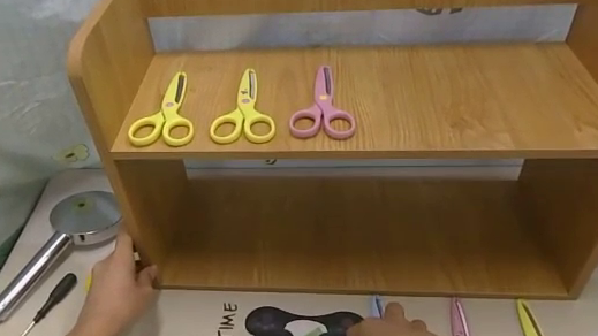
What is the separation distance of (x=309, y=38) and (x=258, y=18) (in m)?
0.07

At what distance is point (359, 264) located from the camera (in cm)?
70.5

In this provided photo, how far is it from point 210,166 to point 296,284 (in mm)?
261

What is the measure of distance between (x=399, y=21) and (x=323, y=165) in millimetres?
280

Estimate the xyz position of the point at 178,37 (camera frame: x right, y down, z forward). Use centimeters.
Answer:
(-14.8, -17.8, 65.5)

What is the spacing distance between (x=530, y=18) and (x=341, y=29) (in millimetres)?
216

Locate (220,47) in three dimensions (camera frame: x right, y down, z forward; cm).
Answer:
(-9.4, -16.1, 64.4)

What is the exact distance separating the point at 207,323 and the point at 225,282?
5.6 centimetres

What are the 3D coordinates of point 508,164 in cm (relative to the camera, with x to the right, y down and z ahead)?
(29.2, -0.8, 80.9)

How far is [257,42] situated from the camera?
25.88 inches

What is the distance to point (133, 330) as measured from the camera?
650 millimetres

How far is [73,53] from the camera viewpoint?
44.3cm

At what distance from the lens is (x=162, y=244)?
0.72 metres

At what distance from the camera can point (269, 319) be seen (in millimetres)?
665

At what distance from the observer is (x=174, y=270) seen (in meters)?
0.69

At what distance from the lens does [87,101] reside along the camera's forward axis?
1.526ft

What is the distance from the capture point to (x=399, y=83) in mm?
585

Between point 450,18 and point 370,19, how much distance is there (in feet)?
0.30
